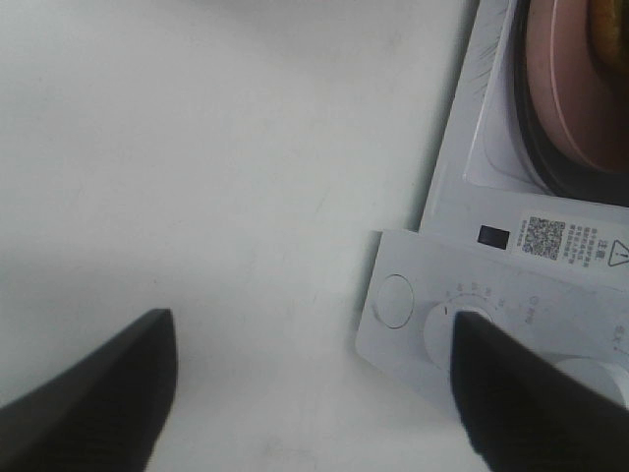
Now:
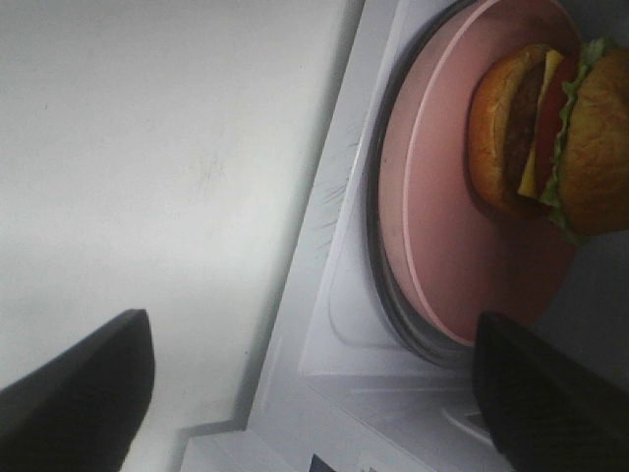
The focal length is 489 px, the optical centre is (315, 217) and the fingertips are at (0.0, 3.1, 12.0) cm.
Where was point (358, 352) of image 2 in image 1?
[504, 178]
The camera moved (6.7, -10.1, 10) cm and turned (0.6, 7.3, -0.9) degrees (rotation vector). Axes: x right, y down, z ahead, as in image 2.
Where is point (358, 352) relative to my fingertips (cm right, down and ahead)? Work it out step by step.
In image 1: (504, 178)
Lens distortion: small
Corrected for the turn = (504, 178) rotated by (-0.6, -7.3, 0.9) degrees = (436, 187)
Shift in y = 187 − 352 = -165 px
Pixels from centre = 187 − 217 = -30 px
Depth = (focal length × move down − pixels from centre × move ahead) ÷ shift = (489 × (-10.1) − (-30) × 10) ÷ (-165) = (-4938.9 − (-300)) ÷ (-165) = -4638.9 ÷ (-165) = 28.1 cm
Right of the camera = (x − centre x) × depth ÷ focal length = (358 − 315) × 28.1 ÷ 489 = 2.5 cm
Down from the camera = (y − centre y) × depth ÷ focal length = (352 − 217) × 28.1 ÷ 489 = 7.8 cm
From the fingertips = (right, down, depth) − fingertips = (2.5, 7.8, 28.1) − (0.0, 3.1, 12.0) = (2.5, 4.7, 16.1) cm
Would the fingertips close on that exact spot? no
